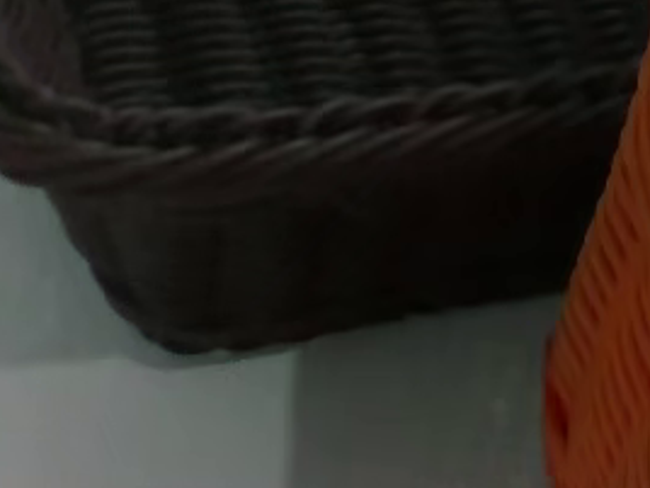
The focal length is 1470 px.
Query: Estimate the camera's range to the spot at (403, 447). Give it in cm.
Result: That's 42.6 centimetres.
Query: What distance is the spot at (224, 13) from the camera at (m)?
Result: Maybe 0.503 metres.
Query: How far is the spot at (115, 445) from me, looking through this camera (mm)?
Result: The spot at (115, 445) sits about 424 millimetres away.
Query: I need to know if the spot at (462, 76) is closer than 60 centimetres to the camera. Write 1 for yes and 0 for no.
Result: 1
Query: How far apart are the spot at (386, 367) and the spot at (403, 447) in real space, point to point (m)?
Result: 0.026 metres
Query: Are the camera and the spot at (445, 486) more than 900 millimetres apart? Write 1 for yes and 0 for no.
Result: 0
